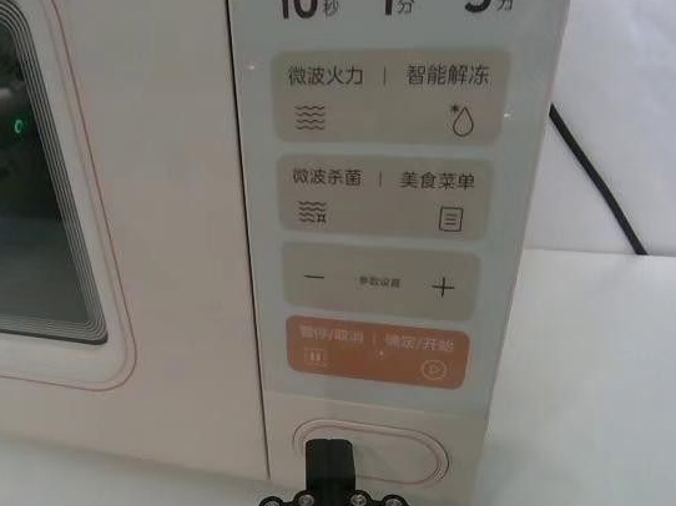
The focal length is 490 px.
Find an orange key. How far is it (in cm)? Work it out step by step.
Position in the image: (378, 353)
Endpoints: (288, 344), (466, 361)
Span in pixels = √((466 - 288)² + (361 - 344)²) = 179 px
Real span ≈ 5.7 cm
Distance from the camera = focal length · real span / span in pixels = 490 · 5.7 / 179 = 15.6 cm
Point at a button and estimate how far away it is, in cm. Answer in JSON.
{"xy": [404, 453], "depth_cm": 17.7}
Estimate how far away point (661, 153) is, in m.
0.37
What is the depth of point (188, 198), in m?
0.15
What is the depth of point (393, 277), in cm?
14.4
